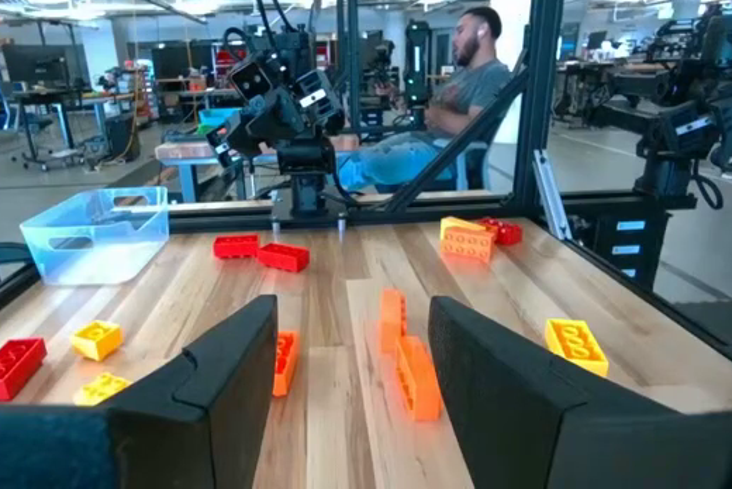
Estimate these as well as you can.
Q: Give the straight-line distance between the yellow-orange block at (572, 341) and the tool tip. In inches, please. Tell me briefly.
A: Looks like 13.9 inches.
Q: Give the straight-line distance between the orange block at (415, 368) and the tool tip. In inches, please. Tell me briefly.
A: Looks like 10.4 inches.
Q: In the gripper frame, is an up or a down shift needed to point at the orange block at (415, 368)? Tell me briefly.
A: You'd move down.
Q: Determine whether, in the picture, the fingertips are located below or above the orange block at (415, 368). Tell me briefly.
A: In the picture, the fingertips are above the orange block at (415, 368).
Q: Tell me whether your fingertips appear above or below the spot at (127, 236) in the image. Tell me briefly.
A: In the image, the fingertips are below the spot at (127, 236).
